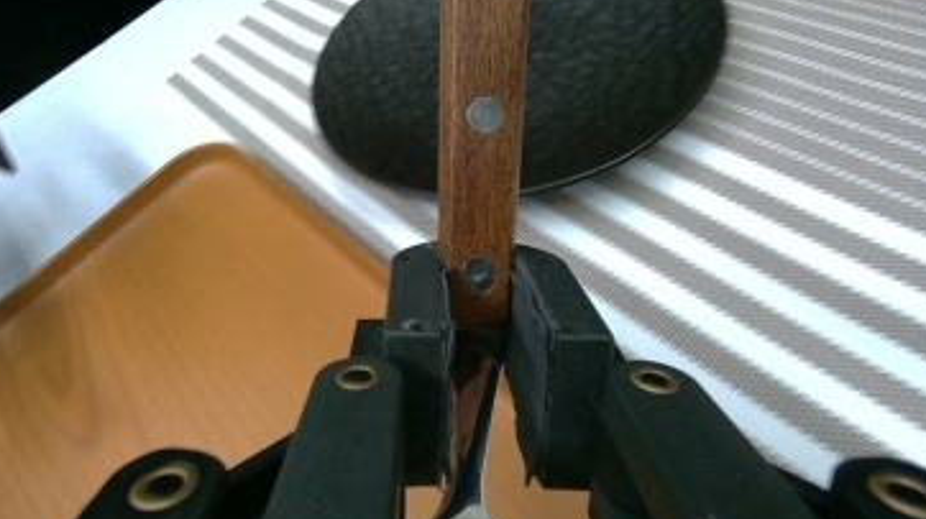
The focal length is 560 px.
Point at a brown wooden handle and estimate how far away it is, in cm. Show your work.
Position in the image: (466, 149)
Edge pixels: (441, 132), (520, 135)
Apparent size = sqrt((520 - 441)^2 + (135 - 132)^2) = 79 px
Real size ≈ 1.2 cm
Depth = focal length * real size / apparent size = 560 * 1.2 / 79 = 8.5 cm
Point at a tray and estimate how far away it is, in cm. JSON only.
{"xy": [157, 346], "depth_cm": 26.4}
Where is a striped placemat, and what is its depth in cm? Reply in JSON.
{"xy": [761, 246], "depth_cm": 21.4}
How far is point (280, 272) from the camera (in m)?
0.27
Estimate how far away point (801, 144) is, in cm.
23.3
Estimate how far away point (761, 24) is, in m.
0.28
